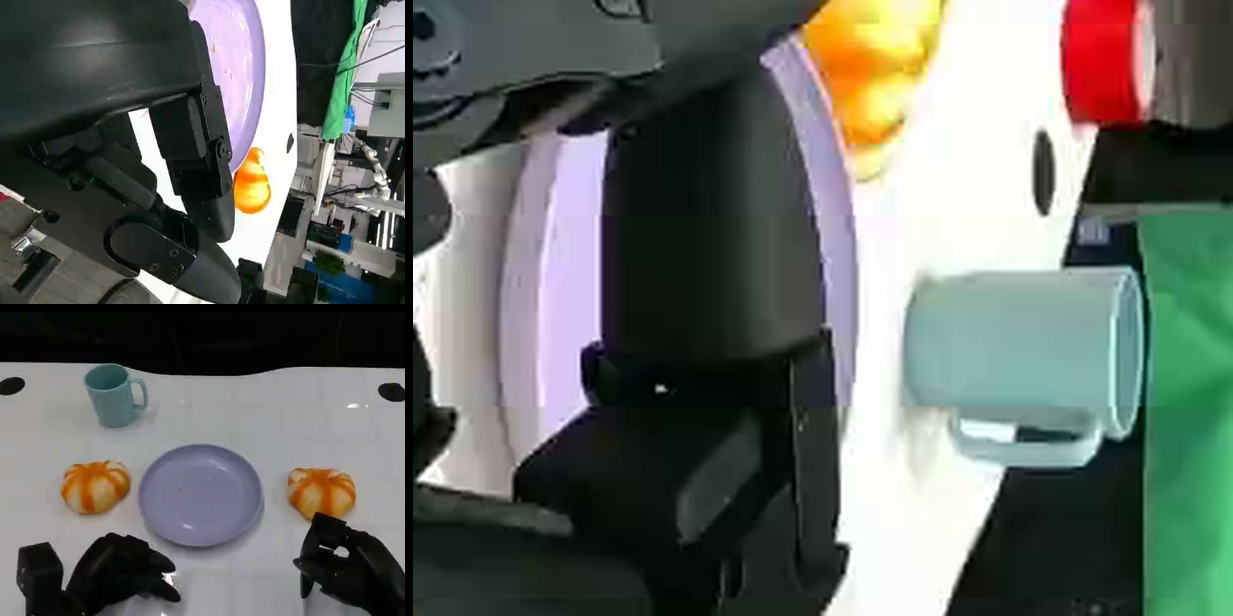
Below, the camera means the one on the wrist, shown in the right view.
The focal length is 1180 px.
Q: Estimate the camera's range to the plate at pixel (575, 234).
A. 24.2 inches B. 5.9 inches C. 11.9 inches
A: C
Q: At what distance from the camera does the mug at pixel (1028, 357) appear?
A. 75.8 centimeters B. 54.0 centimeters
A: B
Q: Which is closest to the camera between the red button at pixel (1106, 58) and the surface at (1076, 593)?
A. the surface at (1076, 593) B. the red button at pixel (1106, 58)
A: B
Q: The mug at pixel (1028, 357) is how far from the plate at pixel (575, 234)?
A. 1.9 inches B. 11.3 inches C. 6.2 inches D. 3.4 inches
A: B
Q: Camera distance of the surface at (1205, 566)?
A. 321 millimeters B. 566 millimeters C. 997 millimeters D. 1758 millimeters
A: C
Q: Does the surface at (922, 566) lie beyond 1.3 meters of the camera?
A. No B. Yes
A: A
